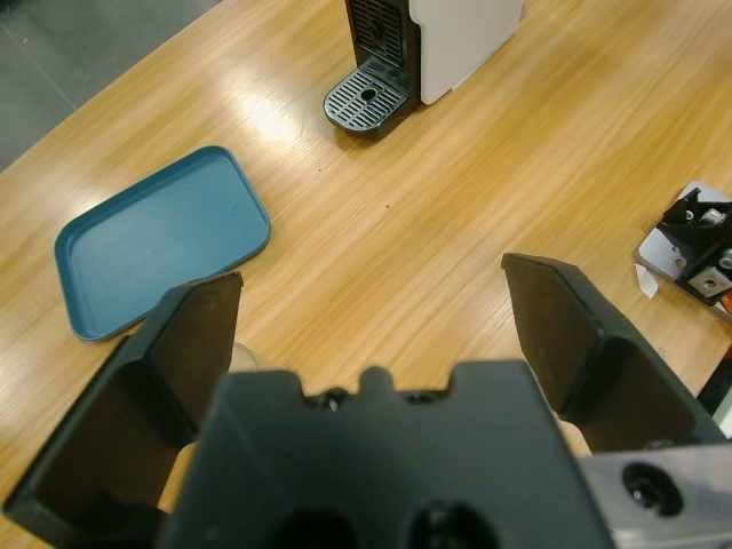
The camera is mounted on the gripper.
Q: Measure the width of the grate at (361,102) from the image.
A: about 7.3 centimeters
Q: Please report the distance between the lens and the grate at (361,102).
A: about 39.1 centimeters
